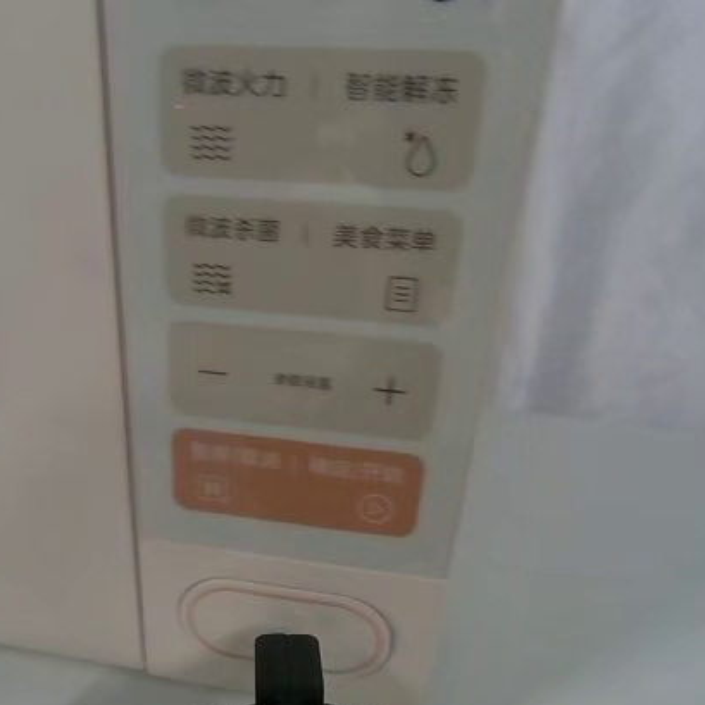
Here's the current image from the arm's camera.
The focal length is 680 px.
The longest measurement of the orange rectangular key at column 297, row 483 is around 5.9 cm.
